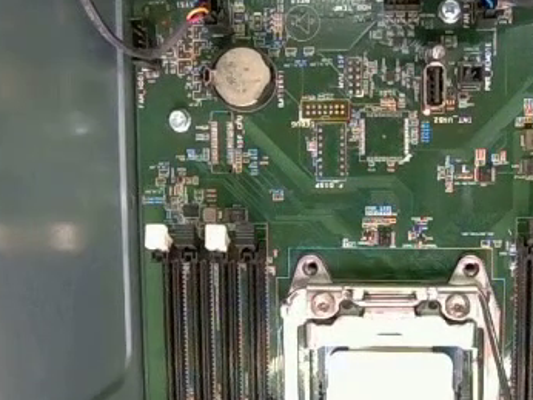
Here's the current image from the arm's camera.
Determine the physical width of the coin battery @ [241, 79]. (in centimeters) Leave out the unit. 2.0
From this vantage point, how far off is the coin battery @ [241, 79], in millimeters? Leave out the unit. 207
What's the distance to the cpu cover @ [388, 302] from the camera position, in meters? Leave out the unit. 0.210
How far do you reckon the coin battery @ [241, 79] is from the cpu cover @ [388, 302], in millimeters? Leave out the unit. 91
